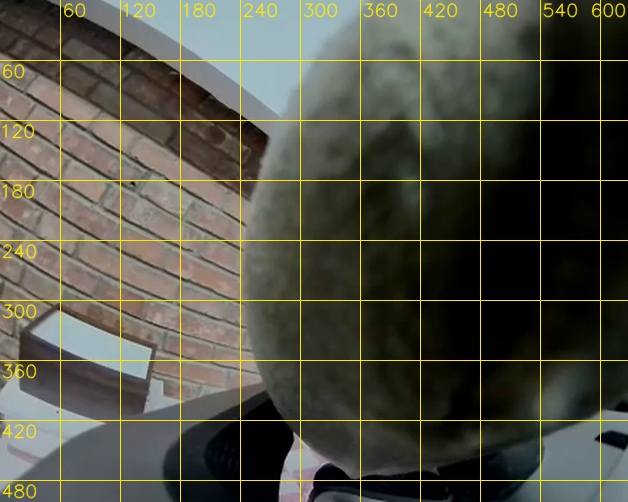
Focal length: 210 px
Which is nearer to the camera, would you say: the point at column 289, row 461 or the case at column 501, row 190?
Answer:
the case at column 501, row 190
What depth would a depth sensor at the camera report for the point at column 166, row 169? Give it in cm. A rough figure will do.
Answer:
43 centimeters
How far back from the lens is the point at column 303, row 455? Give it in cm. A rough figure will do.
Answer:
41 centimeters
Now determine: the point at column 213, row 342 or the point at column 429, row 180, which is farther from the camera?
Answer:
the point at column 213, row 342
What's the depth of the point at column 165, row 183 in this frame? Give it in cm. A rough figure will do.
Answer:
44 centimeters
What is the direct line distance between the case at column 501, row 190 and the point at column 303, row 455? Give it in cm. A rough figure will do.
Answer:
65 centimeters
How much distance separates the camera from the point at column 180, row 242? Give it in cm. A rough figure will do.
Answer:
46 centimeters
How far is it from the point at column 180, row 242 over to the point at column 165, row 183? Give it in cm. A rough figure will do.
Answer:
13 centimeters
